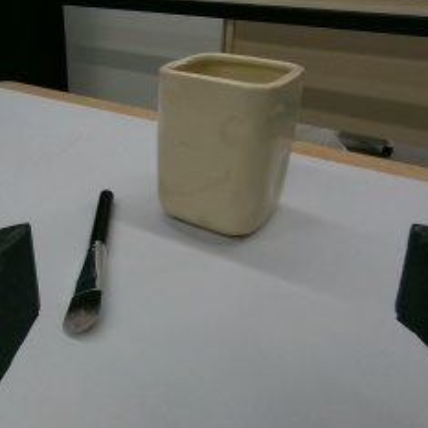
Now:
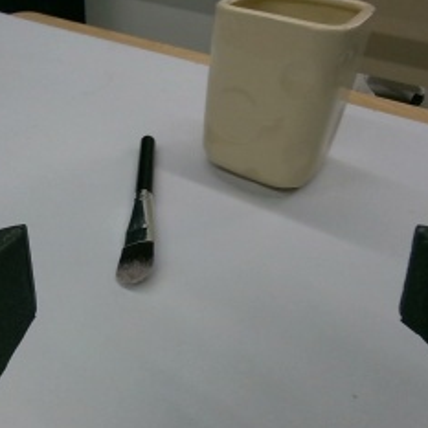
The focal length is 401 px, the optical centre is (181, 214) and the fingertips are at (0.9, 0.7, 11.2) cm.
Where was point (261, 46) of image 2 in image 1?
[200, 104]
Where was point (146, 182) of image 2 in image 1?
[101, 234]
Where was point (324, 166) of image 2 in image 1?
[275, 212]
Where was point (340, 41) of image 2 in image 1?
[268, 97]
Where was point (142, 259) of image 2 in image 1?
[88, 308]
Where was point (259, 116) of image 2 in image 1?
[204, 167]
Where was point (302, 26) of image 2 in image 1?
[233, 85]
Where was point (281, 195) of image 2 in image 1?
[234, 242]
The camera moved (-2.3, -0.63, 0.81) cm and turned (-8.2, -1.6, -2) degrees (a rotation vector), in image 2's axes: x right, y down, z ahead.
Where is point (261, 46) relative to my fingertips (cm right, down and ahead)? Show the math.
Match in image 1: (200, 104)
Lens distortion: small
Corrected for the turn = (200, 104) rotated by (8.2, 1.6, 2) degrees = (218, 40)
Parallax in x = 218 − 261 = -43 px
Pixels from centre = 218 − 181 = 37 px
Depth = (focal length × move right − pixels from centre × move ahead) / parallax = (401 × (-2.3) − 37 × 0.81) / (-43) = (-922.3 − 29.97) / (-43) = -952.27 / (-43) = 22.1 cm
Right of the camera = (x − centre x) × depth / focal length = (261 − 181) × 22.1 / 401 = 4.4 cm
Down from the camera = (y − centre y) × depth / focal length = (46 − 214) × 22.1 / 401 = -9.3 cm
Offset = (right, down, depth) − fingertips = (4.4, -9.3, 22.1) − (0.9, 0.7, 11.2) = (3.5, -10.0, 10.9) cm
Between the fingers? no
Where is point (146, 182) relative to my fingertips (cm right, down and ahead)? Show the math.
Match in image 1: (101, 234)
Lens distortion: small
Corrected for the turn = (101, 234) rotated by (8.2, 1.6, 2) degrees = (113, 174)
Parallax in x = 113 − 146 = -33 px
Pixels from centre = 113 − 181 = -68 px
Depth = (focal length × move right − pixels from centre × move ahead) / parallax = (401 × (-2.3) − (-68) × 0.81) / (-33) = (-922.3 − (-55.08)) / (-33) = -867.22 / (-33) = 26.3 cm
Right of the camera = (x − centre x) × depth / focal length = (146 − 181) × 26.3 / 401 = -2.3 cm
Down from the camera = (y − centre y) × depth / focal length = (182 − 214) × 26.3 / 401 = -2.1 cm
Offset = (right, down, depth) − fingertips = (-2.3, -2.1, 26.3) − (0.9, 0.7, 11.2) = (-3.2, -2.8, 15.1) cm
Between the fingers? no
